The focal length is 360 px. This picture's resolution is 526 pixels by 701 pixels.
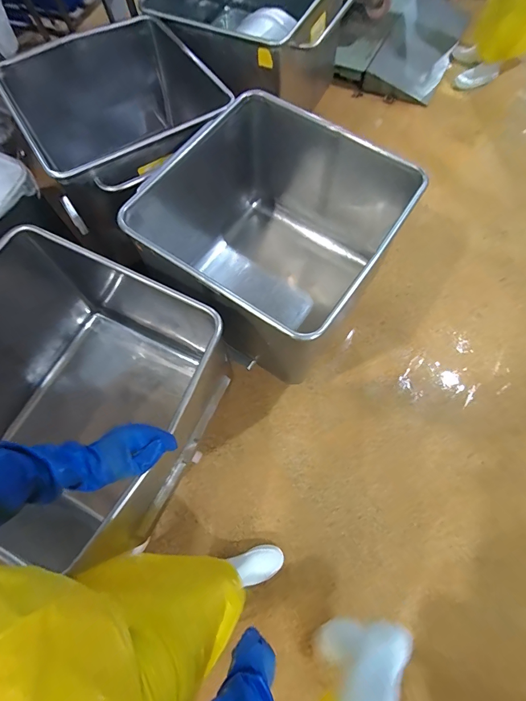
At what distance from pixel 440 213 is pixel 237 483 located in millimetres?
1531

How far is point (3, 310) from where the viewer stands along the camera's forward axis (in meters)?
1.117

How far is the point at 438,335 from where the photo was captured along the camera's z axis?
1.509 m

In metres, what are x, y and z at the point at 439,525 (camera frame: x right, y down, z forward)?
(0.604, 0.598, 1.222)

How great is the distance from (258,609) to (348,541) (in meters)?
0.373

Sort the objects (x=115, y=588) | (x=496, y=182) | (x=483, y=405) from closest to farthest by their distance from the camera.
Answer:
(x=115, y=588), (x=483, y=405), (x=496, y=182)

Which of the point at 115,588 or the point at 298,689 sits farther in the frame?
the point at 298,689

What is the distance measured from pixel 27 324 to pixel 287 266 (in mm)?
1034

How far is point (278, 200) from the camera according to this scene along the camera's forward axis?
1.485m

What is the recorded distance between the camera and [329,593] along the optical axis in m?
1.188

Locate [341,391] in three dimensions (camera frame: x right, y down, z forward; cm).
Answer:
(32.2, 16.6, 146.0)

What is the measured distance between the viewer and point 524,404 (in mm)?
1366

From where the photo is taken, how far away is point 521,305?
1.544 metres

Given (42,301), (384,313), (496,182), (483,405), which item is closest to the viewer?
(42,301)

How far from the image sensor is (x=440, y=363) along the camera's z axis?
145.1cm

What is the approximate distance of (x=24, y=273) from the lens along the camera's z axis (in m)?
1.075

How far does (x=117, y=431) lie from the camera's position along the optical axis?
64.2cm

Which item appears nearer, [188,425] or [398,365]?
[188,425]

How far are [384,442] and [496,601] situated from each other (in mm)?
744

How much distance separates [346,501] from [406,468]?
0.838 ft

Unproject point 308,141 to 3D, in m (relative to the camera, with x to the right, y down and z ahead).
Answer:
(0.157, -0.716, 1.227)

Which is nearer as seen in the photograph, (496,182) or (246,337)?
(246,337)

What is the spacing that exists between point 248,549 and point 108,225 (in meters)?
1.233
